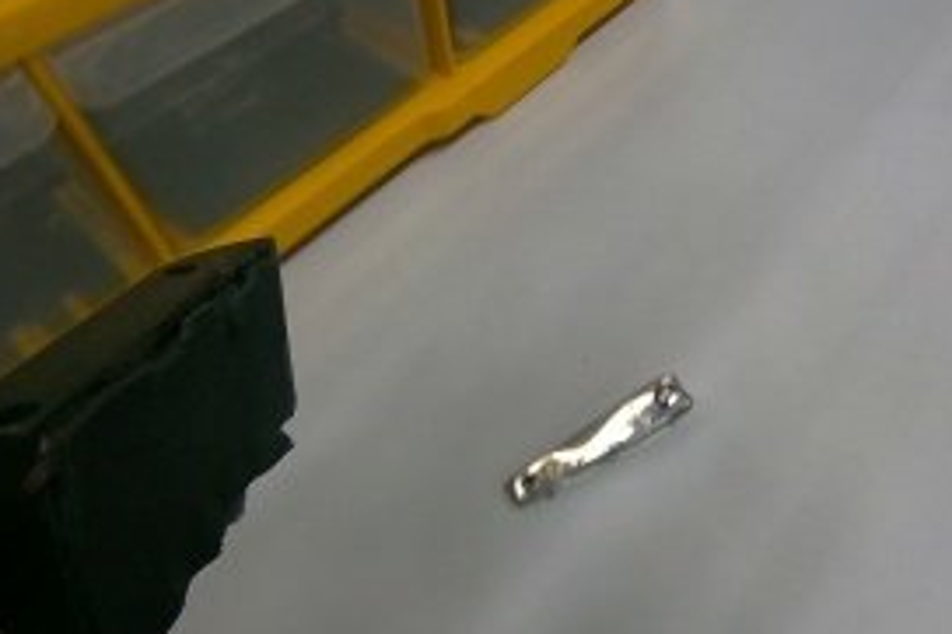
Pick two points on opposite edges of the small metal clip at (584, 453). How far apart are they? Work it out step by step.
Actual size ≈ 5.9 cm
Endpoints: (512, 502), (681, 389)
Size in the image = √((681 − 512)² + (502 − 389)²) = 203 px
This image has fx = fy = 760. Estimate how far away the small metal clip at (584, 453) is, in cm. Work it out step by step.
Depth = focal length × actual size / size in the image = 760 × 5.9 / 203 = 22.1 cm
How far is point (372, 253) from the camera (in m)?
0.269
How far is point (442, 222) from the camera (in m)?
0.279
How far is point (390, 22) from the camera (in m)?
0.257
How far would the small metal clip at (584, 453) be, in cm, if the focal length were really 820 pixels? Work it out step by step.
Depth = focal length × actual size / size in the image = 820 × 5.9 / 203 = 23.8 cm
